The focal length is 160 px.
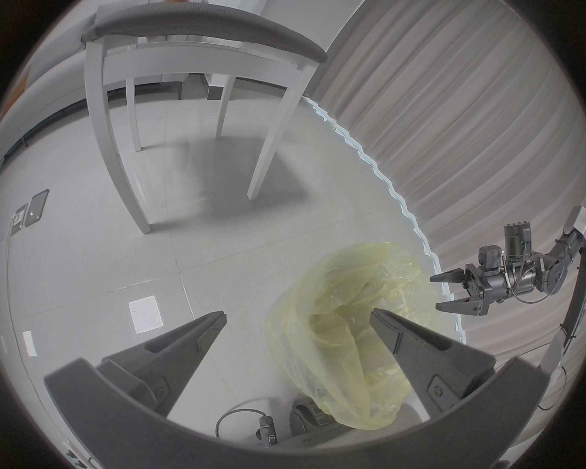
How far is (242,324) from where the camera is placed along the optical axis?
0.33 meters

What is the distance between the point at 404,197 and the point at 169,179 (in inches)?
60.43

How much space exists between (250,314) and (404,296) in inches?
13.33

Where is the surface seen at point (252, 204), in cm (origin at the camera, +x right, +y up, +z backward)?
(-13.5, 10.0, -50.3)

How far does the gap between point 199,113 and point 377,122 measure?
1.38 meters

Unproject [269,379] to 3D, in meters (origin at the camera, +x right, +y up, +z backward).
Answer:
(-0.060, -0.341, -0.293)

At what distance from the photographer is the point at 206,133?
1.876 ft

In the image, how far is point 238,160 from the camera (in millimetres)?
573

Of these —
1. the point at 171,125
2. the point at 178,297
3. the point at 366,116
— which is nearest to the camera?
the point at 178,297

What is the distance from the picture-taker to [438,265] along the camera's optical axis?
994 millimetres

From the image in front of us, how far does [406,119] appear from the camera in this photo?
915 millimetres

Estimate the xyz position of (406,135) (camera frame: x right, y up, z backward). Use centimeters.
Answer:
(89.8, 80.2, -97.6)

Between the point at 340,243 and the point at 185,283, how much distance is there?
524mm

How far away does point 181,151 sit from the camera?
0.47 meters

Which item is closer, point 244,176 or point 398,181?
point 244,176

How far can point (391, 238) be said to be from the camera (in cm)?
81.9

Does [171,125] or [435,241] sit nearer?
[171,125]

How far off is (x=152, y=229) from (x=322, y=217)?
1.877ft

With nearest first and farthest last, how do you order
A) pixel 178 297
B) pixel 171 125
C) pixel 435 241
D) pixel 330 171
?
pixel 178 297, pixel 171 125, pixel 330 171, pixel 435 241

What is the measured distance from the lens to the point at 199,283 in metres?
0.33

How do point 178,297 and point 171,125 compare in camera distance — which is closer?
point 178,297

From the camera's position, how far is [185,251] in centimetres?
34.8

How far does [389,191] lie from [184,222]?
1.41 metres
